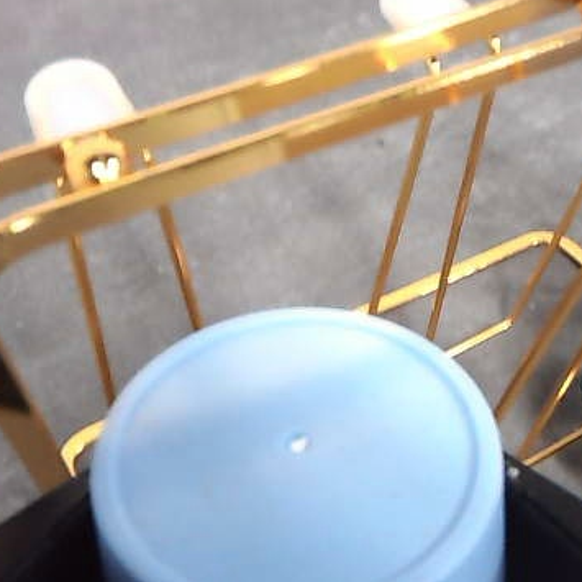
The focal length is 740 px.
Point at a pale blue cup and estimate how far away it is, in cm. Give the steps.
Location: (297, 471)
Endpoints: (95, 514), (502, 514)
Size in the image = 502 - 95 = 407 px
Actual size ~ 5.3 cm
Distance = focal length * actual size / size in the image = 740 * 5.3 / 407 = 9.6 cm
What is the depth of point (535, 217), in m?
0.340
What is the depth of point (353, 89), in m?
0.133
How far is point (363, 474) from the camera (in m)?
0.098
